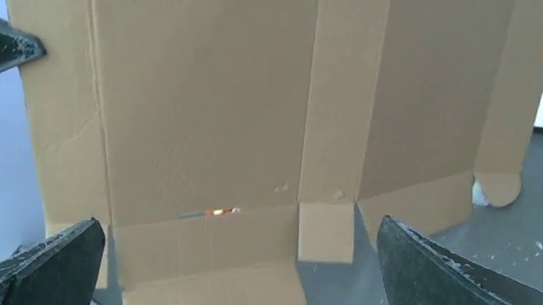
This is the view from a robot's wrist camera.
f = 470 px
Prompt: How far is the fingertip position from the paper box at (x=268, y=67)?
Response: 26.9 cm

